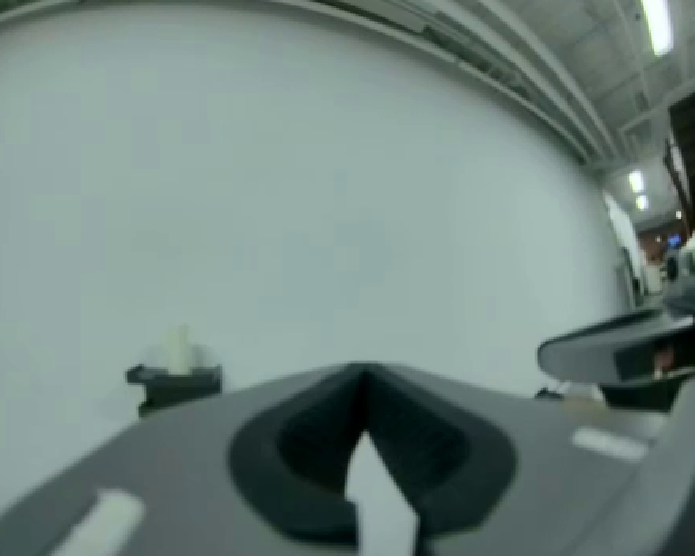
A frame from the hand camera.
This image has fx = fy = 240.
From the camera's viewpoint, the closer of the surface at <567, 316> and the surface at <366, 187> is the surface at <366, 187>.
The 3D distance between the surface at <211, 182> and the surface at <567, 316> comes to 1792mm.
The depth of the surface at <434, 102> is 920mm.
